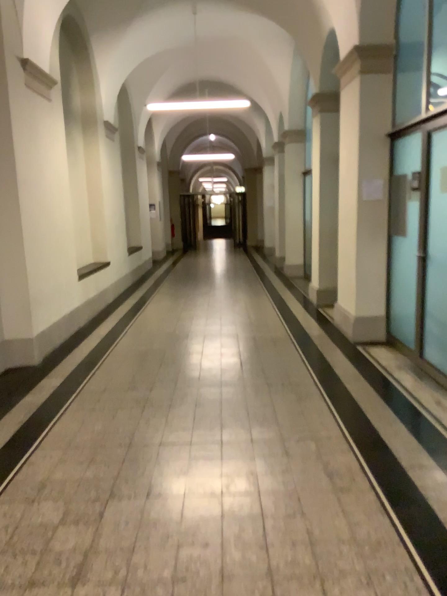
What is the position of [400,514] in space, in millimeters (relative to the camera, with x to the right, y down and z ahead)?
(858, 1075, 2375)

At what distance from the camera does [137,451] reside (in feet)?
10.0

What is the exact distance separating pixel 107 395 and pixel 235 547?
2060 millimetres

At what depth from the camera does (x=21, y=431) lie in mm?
3432

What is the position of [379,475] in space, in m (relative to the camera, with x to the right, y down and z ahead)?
(0.87, 1.01, 2.72)

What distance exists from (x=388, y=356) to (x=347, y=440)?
6.27ft

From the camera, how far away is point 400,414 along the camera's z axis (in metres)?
3.46

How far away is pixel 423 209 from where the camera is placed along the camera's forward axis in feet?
14.1

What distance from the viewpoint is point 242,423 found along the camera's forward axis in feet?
11.2

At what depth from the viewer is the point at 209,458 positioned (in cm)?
295

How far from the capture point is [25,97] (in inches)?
191

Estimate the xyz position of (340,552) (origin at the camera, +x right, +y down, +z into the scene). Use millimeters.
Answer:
(508, 1126, 2131)

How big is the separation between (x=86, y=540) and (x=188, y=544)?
0.48 m

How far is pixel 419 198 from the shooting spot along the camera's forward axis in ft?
14.2

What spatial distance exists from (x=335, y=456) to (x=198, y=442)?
2.82ft

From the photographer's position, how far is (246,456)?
2.96 metres

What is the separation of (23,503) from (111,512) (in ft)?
1.60
